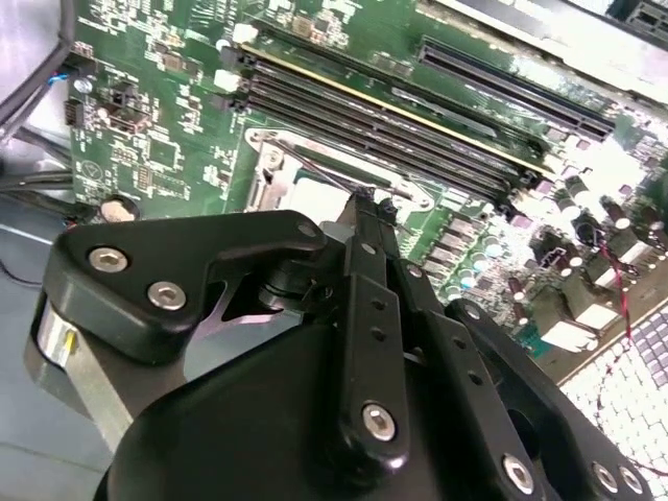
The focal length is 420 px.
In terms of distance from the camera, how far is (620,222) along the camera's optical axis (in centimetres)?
19.8

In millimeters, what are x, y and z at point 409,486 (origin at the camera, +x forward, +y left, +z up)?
(63, -12, -37)

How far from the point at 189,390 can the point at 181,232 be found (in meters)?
0.04

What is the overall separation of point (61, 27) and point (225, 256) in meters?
0.16

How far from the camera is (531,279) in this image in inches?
9.38

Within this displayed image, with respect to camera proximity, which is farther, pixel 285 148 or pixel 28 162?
pixel 28 162

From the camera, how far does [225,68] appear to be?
188 mm

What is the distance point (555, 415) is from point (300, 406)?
0.06 meters

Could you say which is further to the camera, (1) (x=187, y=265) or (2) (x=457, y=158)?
(2) (x=457, y=158)

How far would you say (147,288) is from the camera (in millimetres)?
71

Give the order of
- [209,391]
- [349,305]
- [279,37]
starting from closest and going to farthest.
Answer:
[209,391] < [349,305] < [279,37]

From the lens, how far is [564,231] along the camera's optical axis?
0.22 m

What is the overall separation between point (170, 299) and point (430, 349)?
55 millimetres

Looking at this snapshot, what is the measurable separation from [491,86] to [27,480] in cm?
25.7

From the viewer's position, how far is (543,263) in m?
0.22

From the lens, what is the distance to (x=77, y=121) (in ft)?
0.69

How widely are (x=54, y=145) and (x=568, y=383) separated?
333 millimetres

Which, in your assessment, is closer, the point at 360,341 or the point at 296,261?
the point at 360,341

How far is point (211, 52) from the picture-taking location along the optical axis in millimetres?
186

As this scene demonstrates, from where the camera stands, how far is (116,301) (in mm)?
67

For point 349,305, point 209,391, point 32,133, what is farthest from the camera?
point 32,133

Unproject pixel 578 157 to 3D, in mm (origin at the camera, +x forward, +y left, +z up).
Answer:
(193, -116, 43)

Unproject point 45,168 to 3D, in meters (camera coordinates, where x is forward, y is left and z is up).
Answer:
(0.259, 0.181, 0.050)
